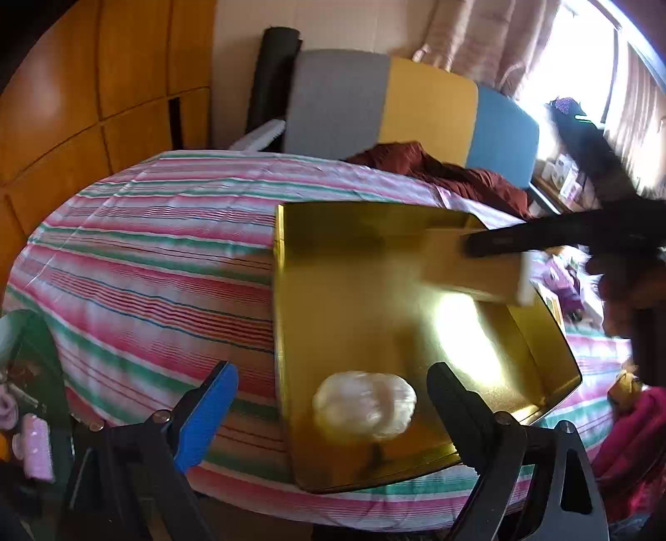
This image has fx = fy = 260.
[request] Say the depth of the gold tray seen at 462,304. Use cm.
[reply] 26.7 cm
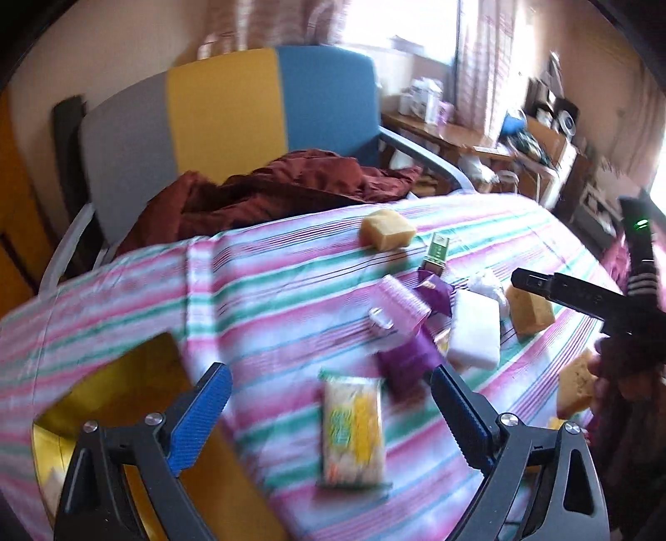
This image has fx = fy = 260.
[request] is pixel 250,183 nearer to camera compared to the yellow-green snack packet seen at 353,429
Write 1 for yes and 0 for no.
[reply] 0
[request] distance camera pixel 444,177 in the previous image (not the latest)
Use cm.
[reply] 59.5 cm
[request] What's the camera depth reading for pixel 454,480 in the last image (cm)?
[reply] 16.6 cm
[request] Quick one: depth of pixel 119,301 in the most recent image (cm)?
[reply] 28.7 cm
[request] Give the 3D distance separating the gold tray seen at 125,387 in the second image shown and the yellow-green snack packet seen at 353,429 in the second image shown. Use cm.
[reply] 24.5 cm
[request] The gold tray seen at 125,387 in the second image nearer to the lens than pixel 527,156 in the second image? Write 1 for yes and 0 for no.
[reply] 1
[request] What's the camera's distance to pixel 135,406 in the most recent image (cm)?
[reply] 19.5 cm
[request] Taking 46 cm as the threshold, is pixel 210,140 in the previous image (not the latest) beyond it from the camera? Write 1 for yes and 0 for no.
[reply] 1
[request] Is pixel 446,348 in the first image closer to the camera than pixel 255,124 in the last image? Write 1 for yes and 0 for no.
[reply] 1
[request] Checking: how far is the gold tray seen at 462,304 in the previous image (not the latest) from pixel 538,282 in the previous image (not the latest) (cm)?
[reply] 21.2 cm
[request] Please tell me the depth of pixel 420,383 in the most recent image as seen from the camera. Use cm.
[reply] 23.5 cm
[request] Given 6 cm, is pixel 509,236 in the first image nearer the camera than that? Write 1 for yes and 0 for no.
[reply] 0
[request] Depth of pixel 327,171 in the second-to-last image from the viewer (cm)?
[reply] 46.5 cm
